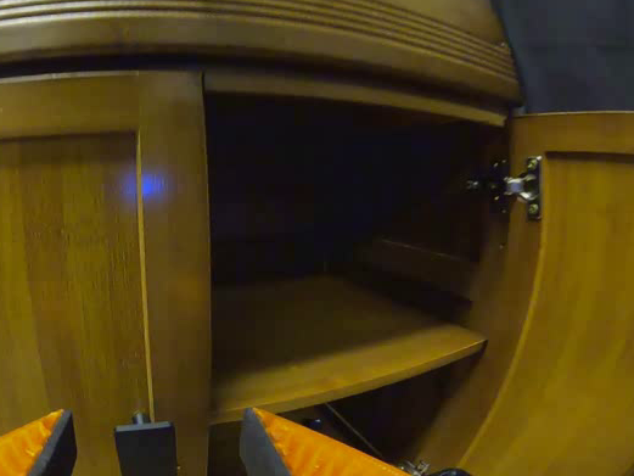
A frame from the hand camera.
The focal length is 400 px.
**Estimate the distance between the camera and the point at (x=33, y=147).**
~124 millimeters.

**From the camera, how far is the point at (x=396, y=403)?**
~449 millimeters.

**Depth to the point at (x=237, y=235), please.**
~483 millimeters.

**What is the direct line distance between the point at (x=318, y=379) and the point at (x=396, y=403)?**
~251 millimeters.

